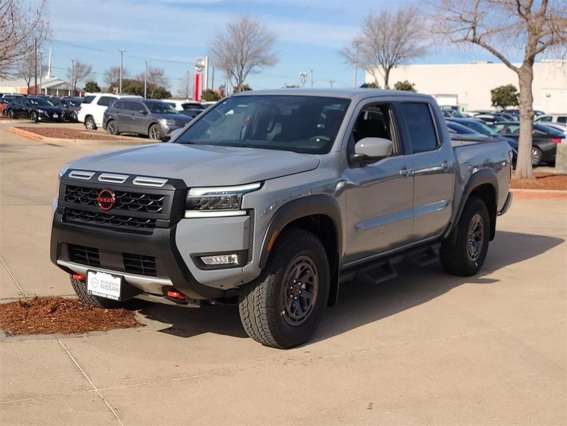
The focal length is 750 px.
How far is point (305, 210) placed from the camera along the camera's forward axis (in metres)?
5.43

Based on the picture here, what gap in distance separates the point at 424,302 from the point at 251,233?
2.74 m

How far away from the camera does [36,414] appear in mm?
4270

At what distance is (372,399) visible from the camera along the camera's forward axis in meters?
4.73

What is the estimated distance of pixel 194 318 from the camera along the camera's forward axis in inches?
249

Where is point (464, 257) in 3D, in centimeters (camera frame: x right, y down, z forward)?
(193, 47, 794)

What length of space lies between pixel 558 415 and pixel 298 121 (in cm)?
308

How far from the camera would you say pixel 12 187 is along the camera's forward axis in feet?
43.0

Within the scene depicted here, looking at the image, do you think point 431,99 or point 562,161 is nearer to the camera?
point 431,99

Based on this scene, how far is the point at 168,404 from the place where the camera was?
4512mm

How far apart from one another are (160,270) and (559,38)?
13.6 m

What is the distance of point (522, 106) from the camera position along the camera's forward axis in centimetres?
1766

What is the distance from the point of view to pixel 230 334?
5914 mm

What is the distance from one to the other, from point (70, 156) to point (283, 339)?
48.5 ft

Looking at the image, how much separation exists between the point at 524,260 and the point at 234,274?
213 inches

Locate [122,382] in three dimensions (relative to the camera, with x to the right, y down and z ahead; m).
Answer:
(-1.04, 1.09, 4.82)

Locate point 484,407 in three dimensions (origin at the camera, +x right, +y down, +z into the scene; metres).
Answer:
(1.26, 1.22, 4.68)

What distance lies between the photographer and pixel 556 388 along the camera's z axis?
16.6ft

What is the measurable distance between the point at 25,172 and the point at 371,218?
1083 centimetres

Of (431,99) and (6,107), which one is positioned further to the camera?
(6,107)

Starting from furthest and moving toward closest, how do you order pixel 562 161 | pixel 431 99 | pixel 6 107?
pixel 6 107 > pixel 562 161 > pixel 431 99

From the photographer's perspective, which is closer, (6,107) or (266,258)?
(266,258)

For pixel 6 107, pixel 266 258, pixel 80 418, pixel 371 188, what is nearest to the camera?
pixel 80 418
